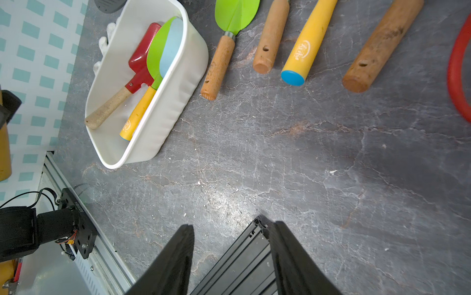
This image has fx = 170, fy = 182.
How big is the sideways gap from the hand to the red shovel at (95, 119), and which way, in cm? left 24.6
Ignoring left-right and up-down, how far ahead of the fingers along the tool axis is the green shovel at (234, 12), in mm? 224
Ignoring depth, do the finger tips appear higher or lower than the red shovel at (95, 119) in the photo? lower
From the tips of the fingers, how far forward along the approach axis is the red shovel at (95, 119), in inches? 8.5
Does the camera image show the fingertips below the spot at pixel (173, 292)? no
